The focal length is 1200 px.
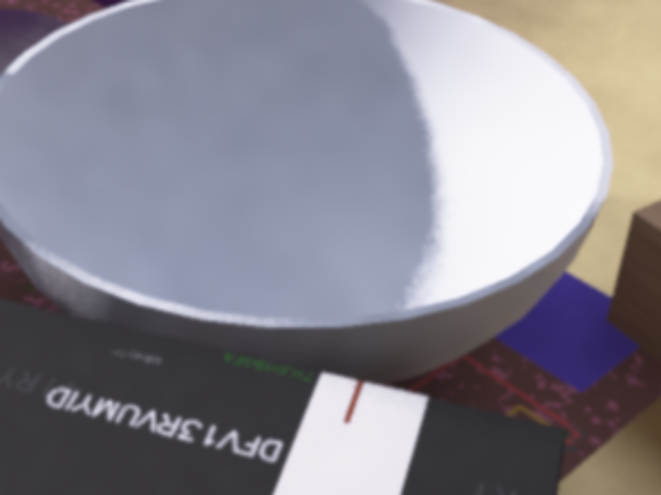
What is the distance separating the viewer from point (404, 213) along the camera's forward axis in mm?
417

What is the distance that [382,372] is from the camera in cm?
30.7

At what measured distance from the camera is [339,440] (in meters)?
0.265

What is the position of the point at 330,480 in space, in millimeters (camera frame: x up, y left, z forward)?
(-49, 0, 256)

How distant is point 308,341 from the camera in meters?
0.288

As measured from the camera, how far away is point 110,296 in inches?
11.47

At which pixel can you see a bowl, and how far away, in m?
(294, 173), 0.433 m

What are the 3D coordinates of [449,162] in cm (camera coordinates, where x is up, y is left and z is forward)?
(2.9, -4.1, 41.9)

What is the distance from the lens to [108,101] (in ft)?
1.353

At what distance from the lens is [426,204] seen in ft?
1.364

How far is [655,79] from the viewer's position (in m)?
0.513
